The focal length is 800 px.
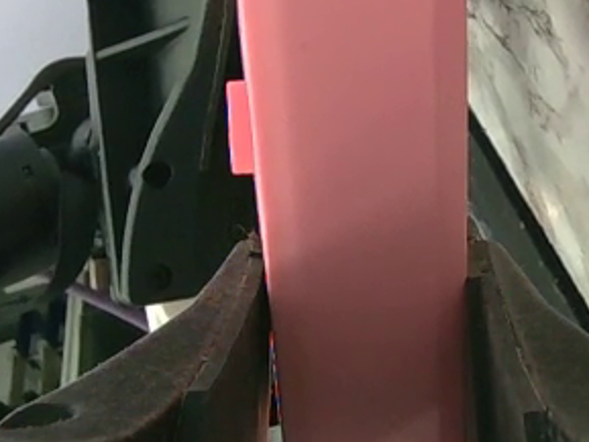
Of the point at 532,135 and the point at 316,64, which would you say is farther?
the point at 532,135

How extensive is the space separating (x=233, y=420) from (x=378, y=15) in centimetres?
5.2

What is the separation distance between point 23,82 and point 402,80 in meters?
0.85

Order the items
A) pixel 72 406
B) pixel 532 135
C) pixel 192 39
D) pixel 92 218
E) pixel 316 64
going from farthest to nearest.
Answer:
pixel 92 218 > pixel 532 135 > pixel 192 39 > pixel 316 64 > pixel 72 406

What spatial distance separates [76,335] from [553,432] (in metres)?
3.04

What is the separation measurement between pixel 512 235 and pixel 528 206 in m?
0.04

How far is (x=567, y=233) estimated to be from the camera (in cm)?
29.9

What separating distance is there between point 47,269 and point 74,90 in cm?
9.1

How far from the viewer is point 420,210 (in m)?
0.11

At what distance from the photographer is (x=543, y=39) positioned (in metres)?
0.25

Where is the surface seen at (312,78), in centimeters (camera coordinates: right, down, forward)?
(0.2, -1.8, 10.2)

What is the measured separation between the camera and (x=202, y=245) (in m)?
0.25

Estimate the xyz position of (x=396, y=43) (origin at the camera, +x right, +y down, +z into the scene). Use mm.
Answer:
(13, -22, 99)

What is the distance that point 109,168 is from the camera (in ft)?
0.83

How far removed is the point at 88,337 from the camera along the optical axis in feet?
9.88

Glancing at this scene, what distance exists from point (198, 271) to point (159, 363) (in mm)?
162

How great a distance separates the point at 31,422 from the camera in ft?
0.24

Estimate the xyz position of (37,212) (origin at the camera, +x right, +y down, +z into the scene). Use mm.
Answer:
(-94, -4, 317)

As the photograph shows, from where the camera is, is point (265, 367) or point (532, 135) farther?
point (532, 135)

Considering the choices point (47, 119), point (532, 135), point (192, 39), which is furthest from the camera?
point (47, 119)

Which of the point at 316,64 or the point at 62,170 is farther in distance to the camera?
the point at 62,170

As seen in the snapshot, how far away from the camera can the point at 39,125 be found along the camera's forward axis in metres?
0.36

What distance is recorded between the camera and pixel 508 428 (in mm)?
84
